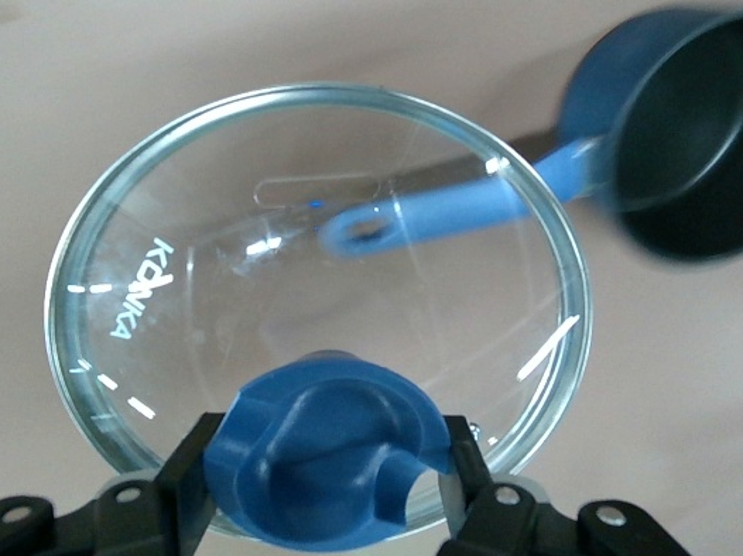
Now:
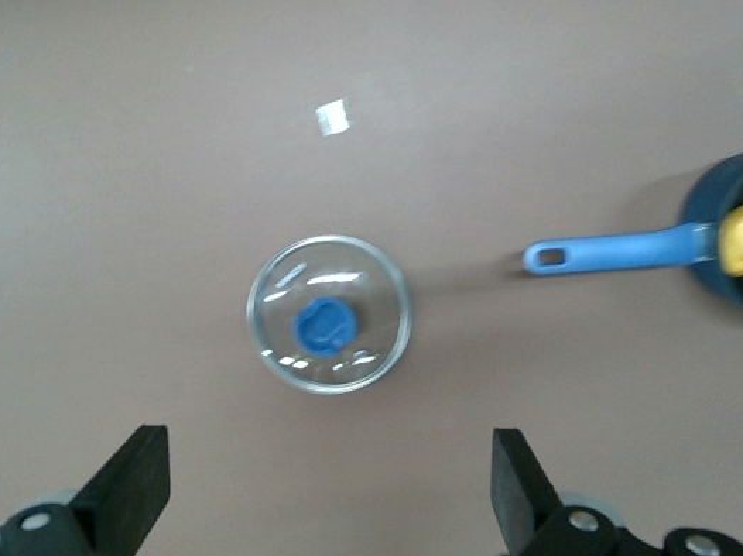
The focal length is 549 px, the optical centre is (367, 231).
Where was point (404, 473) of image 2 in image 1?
hidden
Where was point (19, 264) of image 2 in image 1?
out of view
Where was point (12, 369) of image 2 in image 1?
out of view
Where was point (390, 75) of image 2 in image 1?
out of view
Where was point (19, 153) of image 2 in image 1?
out of view
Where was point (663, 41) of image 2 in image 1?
out of view
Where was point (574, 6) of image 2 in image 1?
out of view
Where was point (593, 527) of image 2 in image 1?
on the gripper
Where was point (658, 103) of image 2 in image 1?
out of view
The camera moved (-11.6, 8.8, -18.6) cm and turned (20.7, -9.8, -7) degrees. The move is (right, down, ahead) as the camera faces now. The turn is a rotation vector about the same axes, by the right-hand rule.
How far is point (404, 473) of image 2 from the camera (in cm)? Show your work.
In image 1: hidden, so can't triangulate
Depth ≈ 60.0 cm
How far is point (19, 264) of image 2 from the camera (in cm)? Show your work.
In image 1: out of view, so can't triangulate
Depth ≈ 60.2 cm
